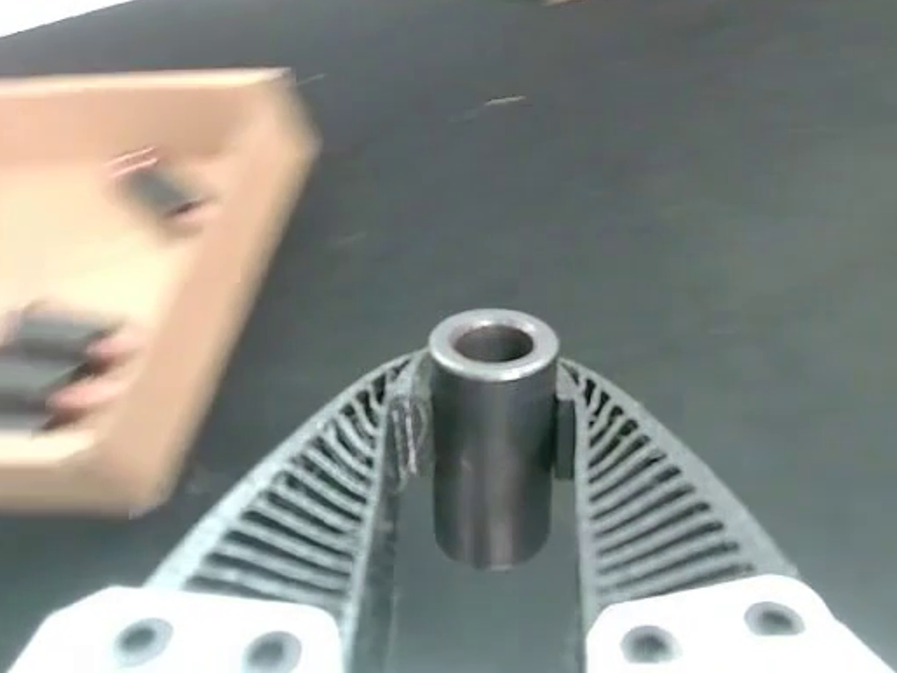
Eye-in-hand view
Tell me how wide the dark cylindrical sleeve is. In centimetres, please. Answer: 1.9cm.
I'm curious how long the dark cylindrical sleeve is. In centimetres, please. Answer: 4.2cm.
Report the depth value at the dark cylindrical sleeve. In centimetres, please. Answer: 11.9cm.
